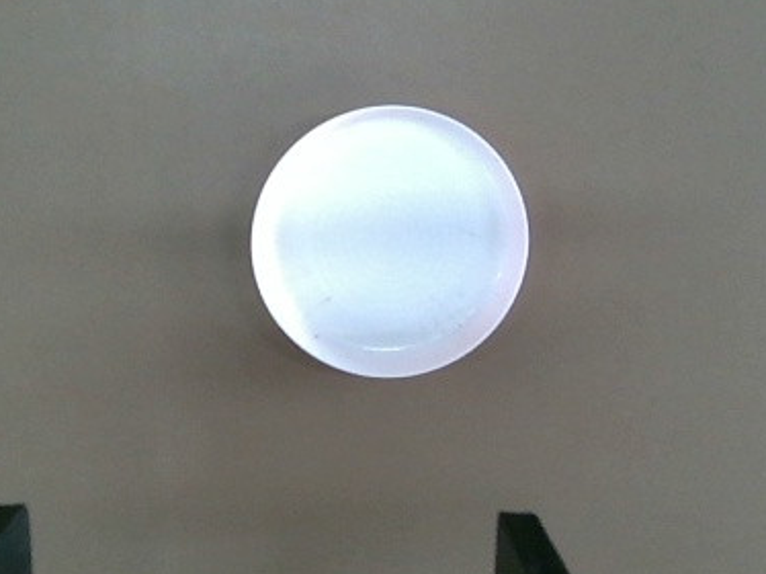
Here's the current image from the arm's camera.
Sideways adjustment for the plate seen at (388, 238)? No need to be exact.
6 cm to the right
How far away along the pointing direction is the plate seen at (388, 238) from the gripper fingertips? No need to be exact.
roughly 38 cm
